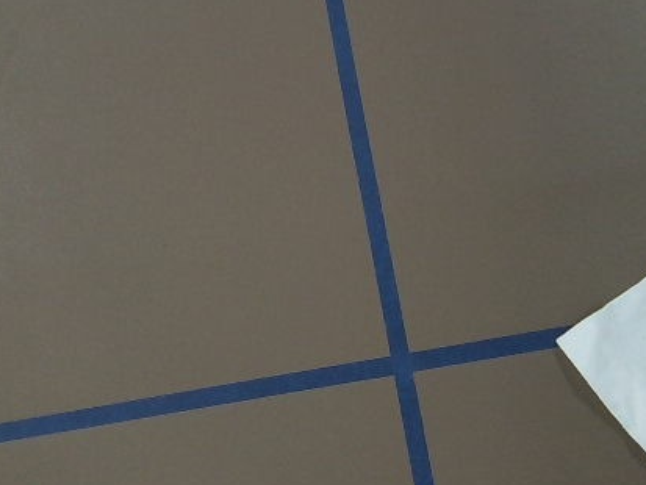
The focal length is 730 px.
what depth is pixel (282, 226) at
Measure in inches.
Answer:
16 in.
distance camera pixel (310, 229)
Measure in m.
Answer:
0.40 m.
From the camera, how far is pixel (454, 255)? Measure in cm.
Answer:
39 cm.
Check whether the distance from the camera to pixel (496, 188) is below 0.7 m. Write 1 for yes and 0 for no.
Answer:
1
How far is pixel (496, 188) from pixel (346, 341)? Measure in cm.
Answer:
12 cm.
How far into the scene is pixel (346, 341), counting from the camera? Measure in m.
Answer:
0.39 m.
